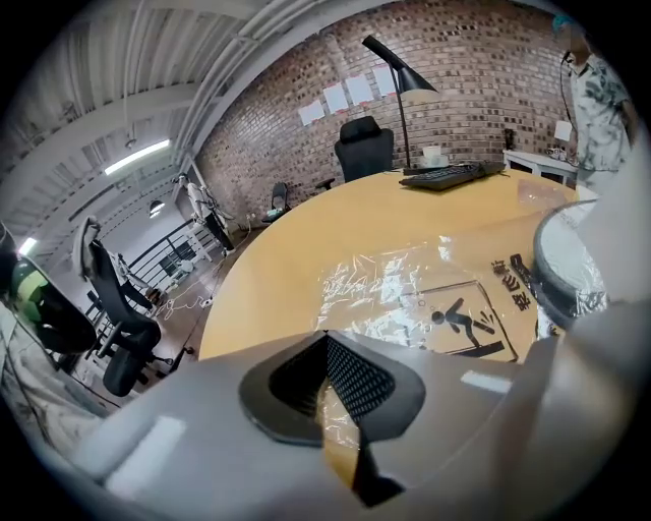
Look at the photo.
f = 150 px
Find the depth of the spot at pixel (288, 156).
187.6 centimetres
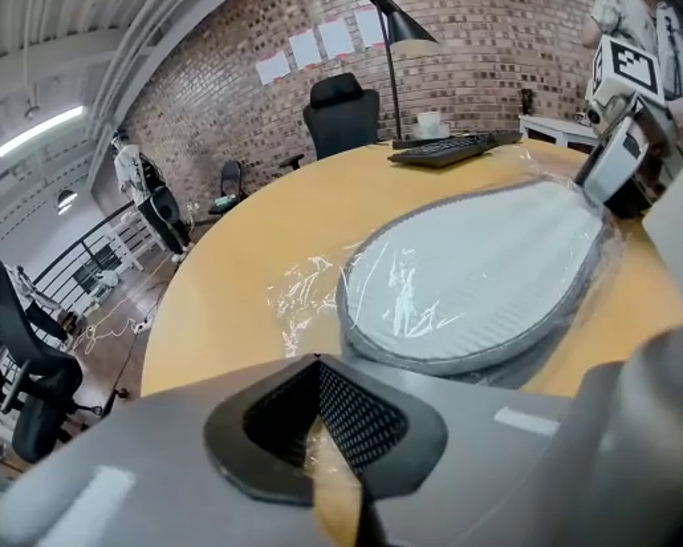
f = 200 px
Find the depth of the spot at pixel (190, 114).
152.9 centimetres
